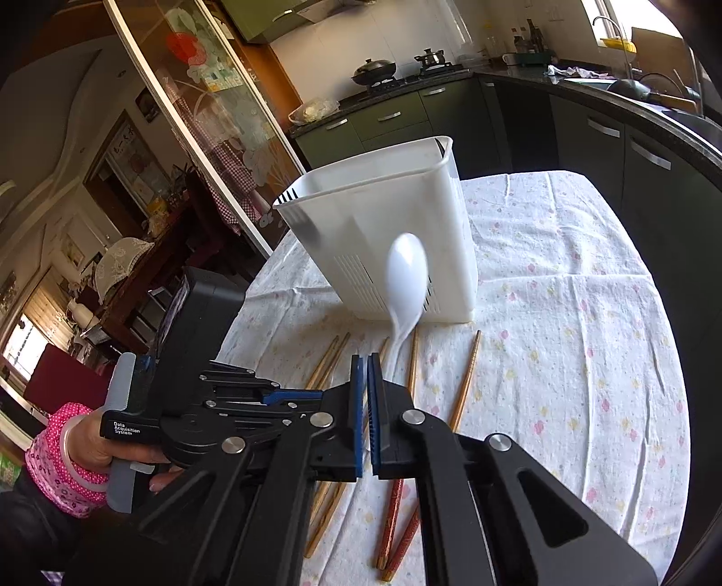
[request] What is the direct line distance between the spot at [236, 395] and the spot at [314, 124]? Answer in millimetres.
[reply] My estimate is 1806 mm.
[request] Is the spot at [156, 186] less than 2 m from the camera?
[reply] No
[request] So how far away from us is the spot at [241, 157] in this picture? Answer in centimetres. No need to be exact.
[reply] Depth: 117 cm.
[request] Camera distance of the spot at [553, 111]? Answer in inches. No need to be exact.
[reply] It's roughly 23 in from the lens.
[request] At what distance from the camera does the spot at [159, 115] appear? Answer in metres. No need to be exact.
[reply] About 1.80 m.
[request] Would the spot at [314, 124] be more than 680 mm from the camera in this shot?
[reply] Yes
